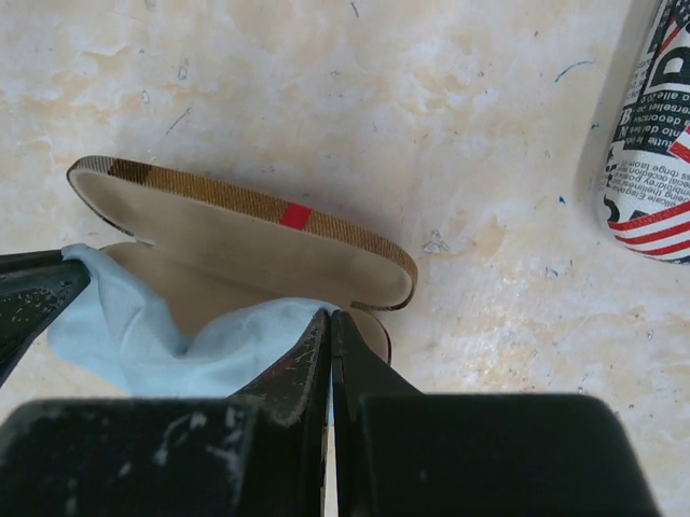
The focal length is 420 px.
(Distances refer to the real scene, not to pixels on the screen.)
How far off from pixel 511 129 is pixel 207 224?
15.0cm

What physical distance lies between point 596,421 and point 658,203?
0.541 feet

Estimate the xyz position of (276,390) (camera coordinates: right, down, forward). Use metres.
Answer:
(-0.013, 0.024, 0.080)

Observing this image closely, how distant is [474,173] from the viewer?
20.0 cm

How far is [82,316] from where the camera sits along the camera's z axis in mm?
164

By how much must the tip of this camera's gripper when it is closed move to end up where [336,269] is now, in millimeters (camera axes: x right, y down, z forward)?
(0, -16, 49)

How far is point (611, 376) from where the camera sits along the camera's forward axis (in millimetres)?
203

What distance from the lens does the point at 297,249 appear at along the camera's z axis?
0.639 feet

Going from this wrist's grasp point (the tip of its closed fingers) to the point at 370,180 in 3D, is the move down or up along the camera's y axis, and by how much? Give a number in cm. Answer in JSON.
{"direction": "up", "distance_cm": 6.0}

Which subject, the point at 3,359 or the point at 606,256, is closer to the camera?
the point at 3,359

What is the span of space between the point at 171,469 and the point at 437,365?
19.8cm

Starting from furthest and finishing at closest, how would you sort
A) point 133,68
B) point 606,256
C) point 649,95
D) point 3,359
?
point 133,68, point 606,256, point 649,95, point 3,359

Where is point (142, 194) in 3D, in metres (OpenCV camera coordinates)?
(-0.087, -0.029, 0.181)

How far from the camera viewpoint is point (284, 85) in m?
0.208

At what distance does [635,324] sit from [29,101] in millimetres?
333

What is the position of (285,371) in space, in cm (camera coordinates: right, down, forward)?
(-1.3, 2.4, 9.1)

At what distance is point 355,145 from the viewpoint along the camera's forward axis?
20.7cm

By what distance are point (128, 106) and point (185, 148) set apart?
3.9 centimetres

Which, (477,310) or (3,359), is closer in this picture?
(3,359)

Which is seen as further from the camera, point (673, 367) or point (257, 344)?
point (673, 367)

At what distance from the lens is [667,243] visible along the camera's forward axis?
0.542 feet

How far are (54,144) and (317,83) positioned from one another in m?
0.150

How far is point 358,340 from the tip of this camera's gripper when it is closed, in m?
0.037

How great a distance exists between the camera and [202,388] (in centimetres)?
16.3

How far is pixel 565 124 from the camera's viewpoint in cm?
19.2

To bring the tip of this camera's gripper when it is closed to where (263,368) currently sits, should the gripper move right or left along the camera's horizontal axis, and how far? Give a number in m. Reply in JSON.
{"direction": "left", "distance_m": 0.027}

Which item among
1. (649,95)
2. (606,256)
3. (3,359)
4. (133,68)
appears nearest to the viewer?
(3,359)
